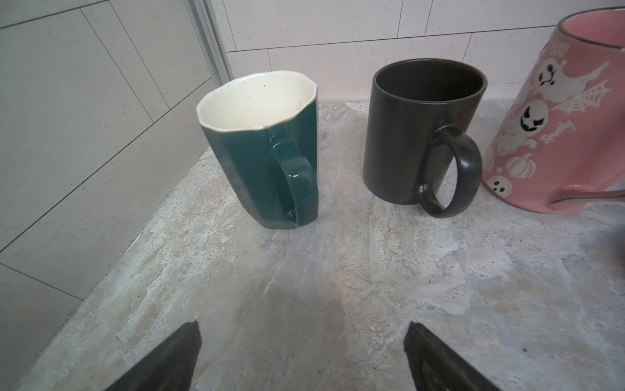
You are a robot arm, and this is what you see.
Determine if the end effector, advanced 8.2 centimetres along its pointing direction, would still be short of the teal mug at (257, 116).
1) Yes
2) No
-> 1
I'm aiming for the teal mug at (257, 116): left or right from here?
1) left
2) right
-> 1
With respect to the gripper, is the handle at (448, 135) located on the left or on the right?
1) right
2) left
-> 1
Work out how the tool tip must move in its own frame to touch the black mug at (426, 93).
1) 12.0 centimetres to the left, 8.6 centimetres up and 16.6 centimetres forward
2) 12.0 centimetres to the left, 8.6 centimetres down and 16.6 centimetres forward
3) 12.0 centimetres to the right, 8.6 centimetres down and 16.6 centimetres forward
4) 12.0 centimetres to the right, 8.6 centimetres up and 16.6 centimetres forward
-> 4
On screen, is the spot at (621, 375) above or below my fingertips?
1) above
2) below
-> 2
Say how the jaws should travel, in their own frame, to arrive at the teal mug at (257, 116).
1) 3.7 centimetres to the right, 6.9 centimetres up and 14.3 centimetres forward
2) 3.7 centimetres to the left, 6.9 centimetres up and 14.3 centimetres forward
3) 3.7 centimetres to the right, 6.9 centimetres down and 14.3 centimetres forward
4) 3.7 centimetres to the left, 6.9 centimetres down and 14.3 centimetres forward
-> 2
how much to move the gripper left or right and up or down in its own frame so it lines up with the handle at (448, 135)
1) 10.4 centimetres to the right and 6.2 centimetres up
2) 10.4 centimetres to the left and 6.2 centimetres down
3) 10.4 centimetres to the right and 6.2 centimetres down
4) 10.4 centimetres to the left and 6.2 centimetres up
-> 1
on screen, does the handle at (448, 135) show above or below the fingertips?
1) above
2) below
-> 1
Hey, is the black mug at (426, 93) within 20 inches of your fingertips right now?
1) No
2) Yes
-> 2
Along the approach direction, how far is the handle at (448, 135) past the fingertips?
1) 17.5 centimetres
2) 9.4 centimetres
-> 2
